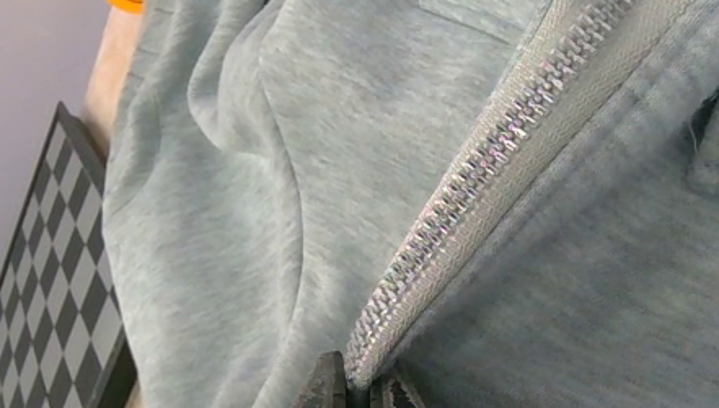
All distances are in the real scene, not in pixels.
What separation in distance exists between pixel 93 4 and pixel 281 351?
52.9 cm

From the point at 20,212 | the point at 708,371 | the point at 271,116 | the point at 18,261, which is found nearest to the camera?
the point at 708,371

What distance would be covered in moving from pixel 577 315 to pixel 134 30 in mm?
530

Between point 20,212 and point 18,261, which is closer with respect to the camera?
point 18,261

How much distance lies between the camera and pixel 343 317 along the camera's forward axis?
281 millimetres

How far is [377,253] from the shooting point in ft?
0.92

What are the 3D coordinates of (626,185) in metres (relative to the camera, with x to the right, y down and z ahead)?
(0.061, -0.004, 0.160)

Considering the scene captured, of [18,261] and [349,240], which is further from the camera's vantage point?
[18,261]

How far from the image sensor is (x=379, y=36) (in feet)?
0.93

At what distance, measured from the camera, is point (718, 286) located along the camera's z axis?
14.9cm

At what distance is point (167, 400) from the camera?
0.33 m

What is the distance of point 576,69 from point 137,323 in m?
0.30

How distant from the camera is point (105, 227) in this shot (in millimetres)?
412

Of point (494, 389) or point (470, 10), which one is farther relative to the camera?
point (470, 10)

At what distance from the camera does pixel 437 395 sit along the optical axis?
166mm

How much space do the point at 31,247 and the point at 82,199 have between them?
0.364 ft

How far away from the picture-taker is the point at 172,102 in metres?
0.42

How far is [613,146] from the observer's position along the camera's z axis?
5.31 inches

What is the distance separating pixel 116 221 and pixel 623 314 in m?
0.32

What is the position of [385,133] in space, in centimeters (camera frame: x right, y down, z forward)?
(1.0, -2.6, 26.7)

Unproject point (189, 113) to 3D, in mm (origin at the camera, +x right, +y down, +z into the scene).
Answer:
(-96, -51, 411)

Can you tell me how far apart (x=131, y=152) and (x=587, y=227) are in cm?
31.5

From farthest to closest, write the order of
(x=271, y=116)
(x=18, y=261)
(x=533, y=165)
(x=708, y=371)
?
(x=18, y=261)
(x=271, y=116)
(x=708, y=371)
(x=533, y=165)
